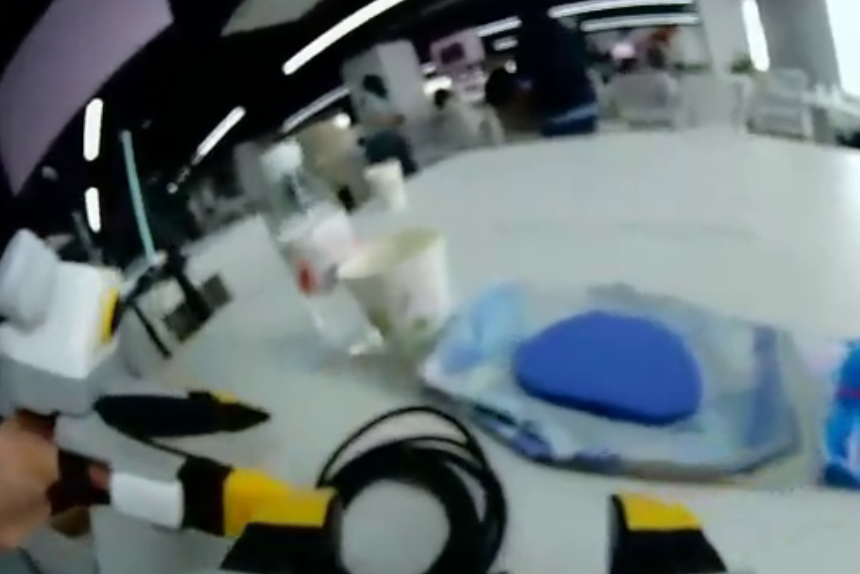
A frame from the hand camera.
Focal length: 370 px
The camera is separated from the blue sponge at <612, 366> by 19.2cm.
The camera is separated from the paper cup at <395, 275> by 21.2cm.
To fit around the paper cup at <395, 275>, the fingers should spread 6.2cm.
Between the paper cup at <395, 275> and the blue sponge at <612, 366>, the distance is 13.4cm.
